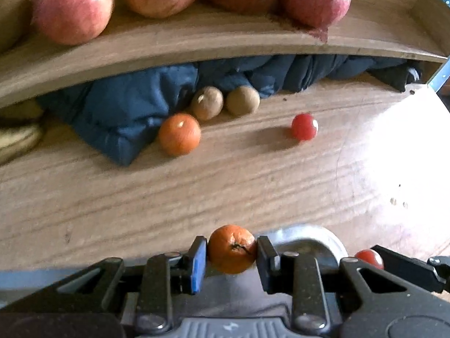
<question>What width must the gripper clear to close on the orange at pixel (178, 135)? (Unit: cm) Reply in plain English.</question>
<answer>Best guess: 3.3 cm.</answer>
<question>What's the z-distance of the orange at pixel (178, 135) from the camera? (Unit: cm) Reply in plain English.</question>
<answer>I'd estimate 19.6 cm.</answer>
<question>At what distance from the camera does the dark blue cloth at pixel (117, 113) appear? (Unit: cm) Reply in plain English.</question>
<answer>About 18.9 cm from the camera.</answer>
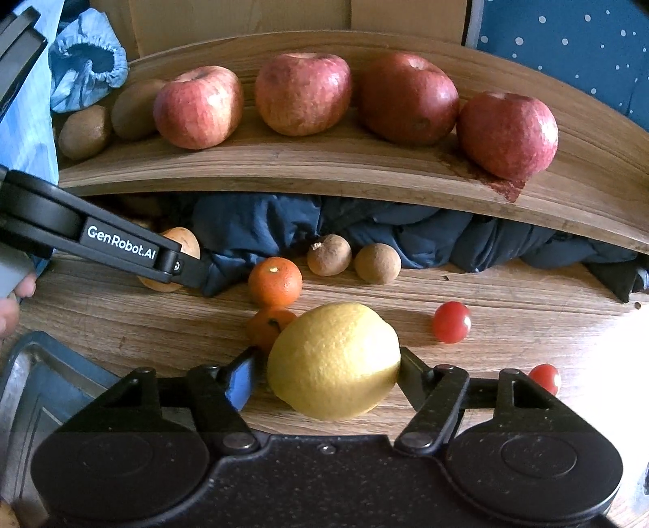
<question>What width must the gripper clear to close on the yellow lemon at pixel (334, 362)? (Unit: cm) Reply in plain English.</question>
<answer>Best guess: 5.1 cm.</answer>
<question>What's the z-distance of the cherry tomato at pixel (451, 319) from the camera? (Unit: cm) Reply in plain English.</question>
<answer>I'd estimate 16.4 cm.</answer>
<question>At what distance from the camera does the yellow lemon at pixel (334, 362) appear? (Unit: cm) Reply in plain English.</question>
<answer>About 10.7 cm from the camera.</answer>
